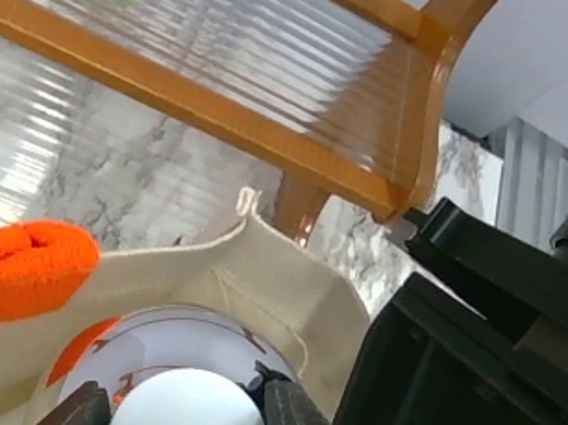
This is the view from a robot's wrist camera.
So how far away from us is the point at (478, 43) in this picture?
A) 0.20 metres
B) 1.21 metres
C) 0.67 metres
D) 0.37 metres
-> C
Give me the range from the camera to the point at (250, 148).
A) 0.36 metres
B) 0.18 metres
C) 0.26 metres
-> A
Which is the more distant of the point at (424, 187) and the point at (396, 359)?
A) the point at (424, 187)
B) the point at (396, 359)
-> A
Say the depth of the point at (197, 87).
A) 0.62 metres
B) 0.21 metres
C) 1.06 metres
D) 0.36 metres
-> D
Estimate the real-world distance between the point at (424, 187) and the point at (478, 43).
A) 0.20 metres
B) 0.33 metres
-> B
Depth comparison between the point at (454, 411) and the point at (374, 289): which is farther?
A) the point at (374, 289)
B) the point at (454, 411)
-> A
distance from the point at (197, 87) to the point at (250, 148)?
A) 0.02 metres
B) 0.08 metres
C) 0.04 metres
-> C
